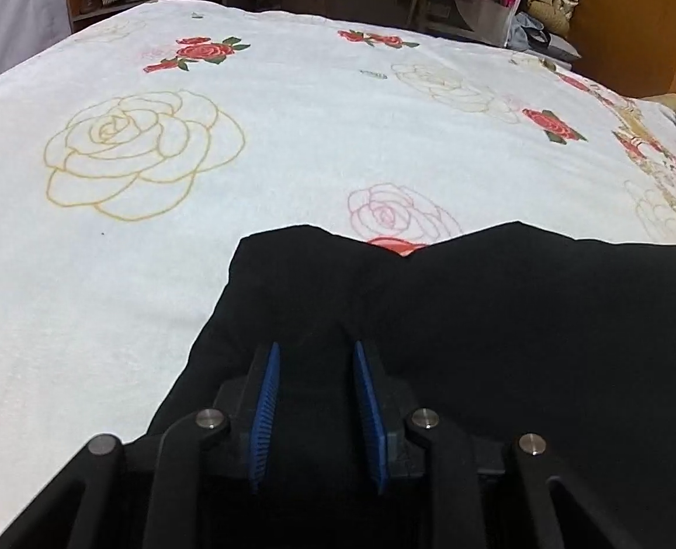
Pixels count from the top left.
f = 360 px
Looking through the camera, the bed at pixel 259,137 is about 26.6 centimeters away.
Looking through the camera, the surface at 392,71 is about 42.0 centimeters away.
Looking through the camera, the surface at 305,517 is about 8.2 centimeters away.
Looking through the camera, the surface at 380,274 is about 14.5 centimeters away.
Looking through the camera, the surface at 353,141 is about 27.9 centimeters away.
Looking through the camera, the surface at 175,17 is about 50.5 centimeters away.
